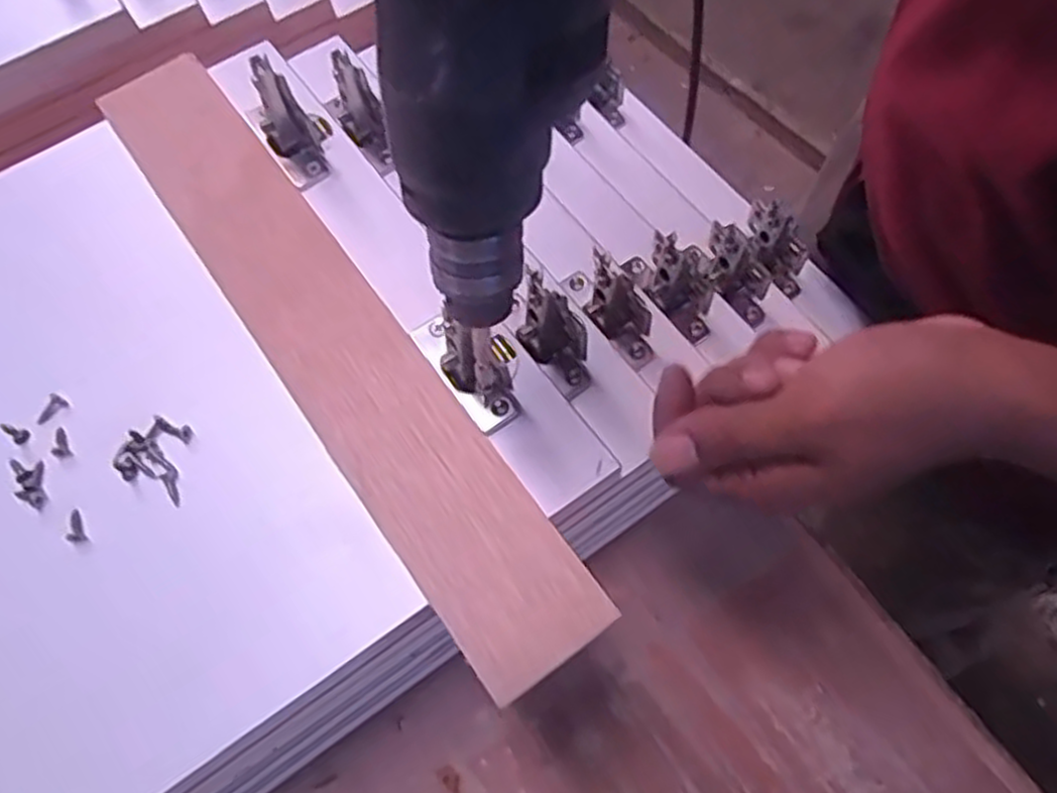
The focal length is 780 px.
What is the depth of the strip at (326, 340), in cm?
37.4
